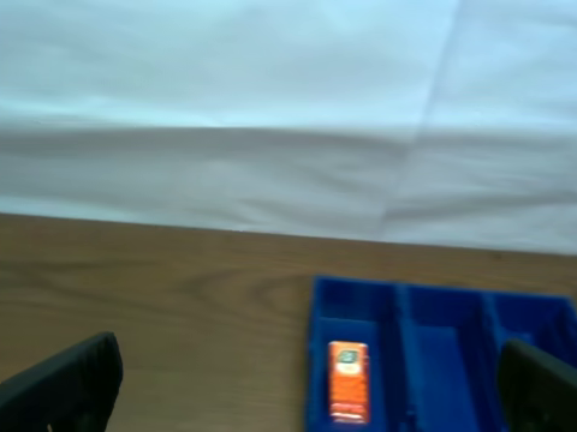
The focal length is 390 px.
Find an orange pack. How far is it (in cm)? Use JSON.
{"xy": [345, 381], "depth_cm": 39.5}
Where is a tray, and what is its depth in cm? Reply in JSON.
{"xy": [453, 349], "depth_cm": 47.7}
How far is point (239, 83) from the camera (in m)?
0.404
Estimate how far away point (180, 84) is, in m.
0.407
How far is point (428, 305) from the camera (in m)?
0.459
